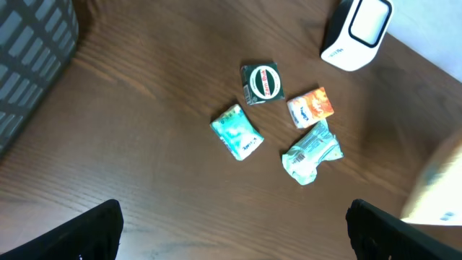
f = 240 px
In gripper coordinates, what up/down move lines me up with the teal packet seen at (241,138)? Down by 0.097 meters.
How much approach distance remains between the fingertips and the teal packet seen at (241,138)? Approximately 0.247 meters.
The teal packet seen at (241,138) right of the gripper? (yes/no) Yes
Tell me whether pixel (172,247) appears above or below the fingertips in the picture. Below.
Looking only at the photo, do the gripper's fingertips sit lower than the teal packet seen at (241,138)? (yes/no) Yes.
